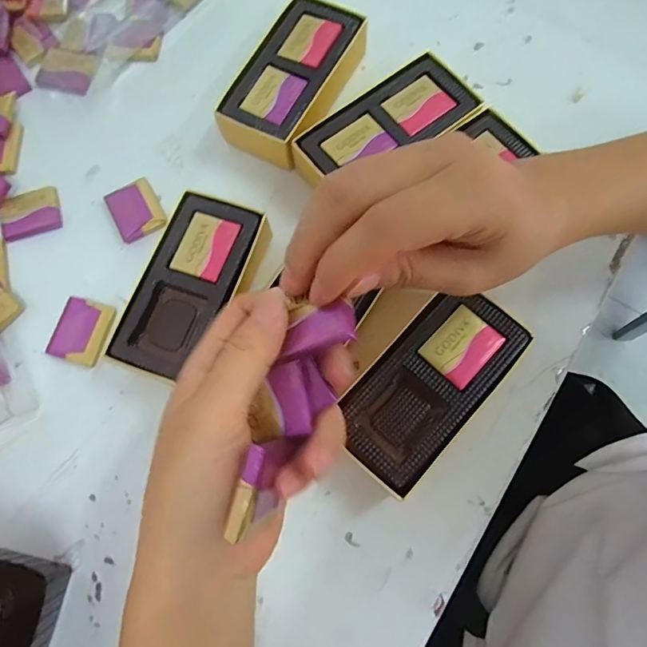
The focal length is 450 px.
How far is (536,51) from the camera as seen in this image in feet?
1.112

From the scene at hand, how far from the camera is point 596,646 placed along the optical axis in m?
0.223

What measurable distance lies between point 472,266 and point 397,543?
16.8cm

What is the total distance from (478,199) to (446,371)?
125 millimetres

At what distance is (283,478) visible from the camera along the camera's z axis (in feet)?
0.553

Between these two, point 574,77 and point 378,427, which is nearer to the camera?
point 378,427

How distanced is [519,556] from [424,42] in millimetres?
382

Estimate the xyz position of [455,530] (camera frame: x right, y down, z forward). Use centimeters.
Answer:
(7.4, 11.7, 25.5)

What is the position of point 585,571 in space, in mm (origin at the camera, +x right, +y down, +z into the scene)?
(150, 141, 259)

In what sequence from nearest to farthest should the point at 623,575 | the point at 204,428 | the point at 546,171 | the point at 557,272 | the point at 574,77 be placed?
the point at 204,428 → the point at 546,171 → the point at 623,575 → the point at 557,272 → the point at 574,77

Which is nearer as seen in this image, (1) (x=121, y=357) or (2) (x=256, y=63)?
(1) (x=121, y=357)

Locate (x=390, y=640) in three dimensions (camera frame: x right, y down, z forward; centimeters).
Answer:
(3.6, 17.0, 24.3)

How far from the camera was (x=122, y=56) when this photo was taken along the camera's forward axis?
347 mm

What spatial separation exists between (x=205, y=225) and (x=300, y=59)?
0.441 ft

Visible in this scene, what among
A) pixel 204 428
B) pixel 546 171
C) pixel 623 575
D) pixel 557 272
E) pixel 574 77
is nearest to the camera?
pixel 204 428

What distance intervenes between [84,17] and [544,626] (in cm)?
52.5

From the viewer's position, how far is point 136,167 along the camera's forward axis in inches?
12.75

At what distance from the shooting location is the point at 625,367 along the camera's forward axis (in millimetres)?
1003

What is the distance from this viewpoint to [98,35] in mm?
351

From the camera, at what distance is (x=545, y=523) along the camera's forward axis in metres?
0.317

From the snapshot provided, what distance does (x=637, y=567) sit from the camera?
23.3cm

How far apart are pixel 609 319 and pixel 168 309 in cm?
105.7

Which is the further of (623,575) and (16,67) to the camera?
(16,67)
